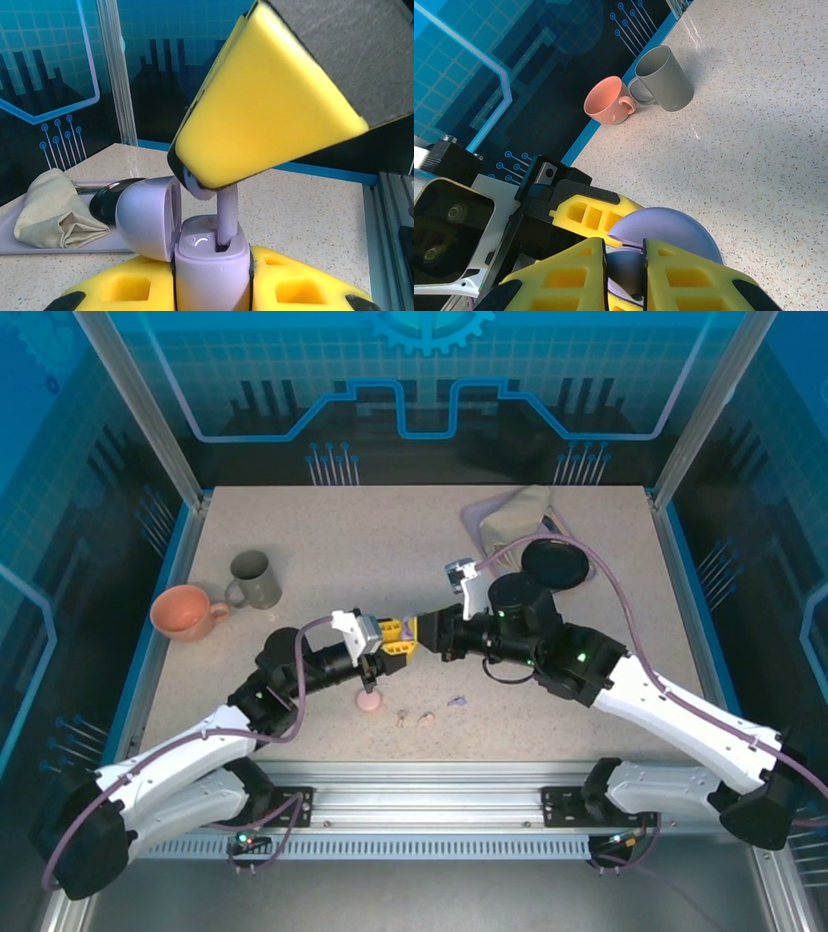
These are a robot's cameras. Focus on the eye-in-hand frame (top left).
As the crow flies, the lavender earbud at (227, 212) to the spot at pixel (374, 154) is 696 millimeters.
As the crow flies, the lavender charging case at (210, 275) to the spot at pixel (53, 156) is 743 millimeters.
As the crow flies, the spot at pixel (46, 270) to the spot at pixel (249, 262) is 469 millimeters.
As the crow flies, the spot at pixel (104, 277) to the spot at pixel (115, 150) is 816 millimeters.
